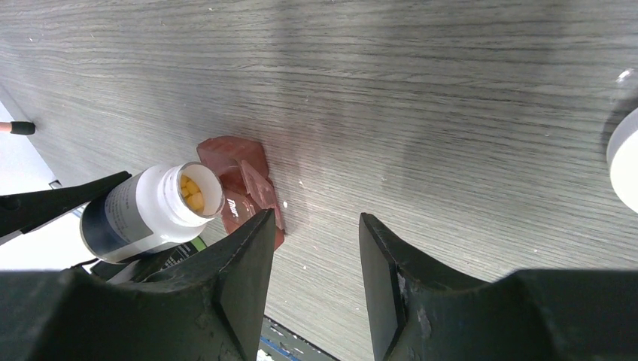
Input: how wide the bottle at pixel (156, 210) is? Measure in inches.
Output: about 1.8 inches
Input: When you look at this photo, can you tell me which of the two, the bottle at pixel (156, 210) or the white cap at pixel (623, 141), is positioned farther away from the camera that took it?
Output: the bottle
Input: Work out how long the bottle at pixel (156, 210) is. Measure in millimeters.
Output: about 93 millimeters
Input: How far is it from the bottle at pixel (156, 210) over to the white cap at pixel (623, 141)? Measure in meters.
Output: about 0.194 meters
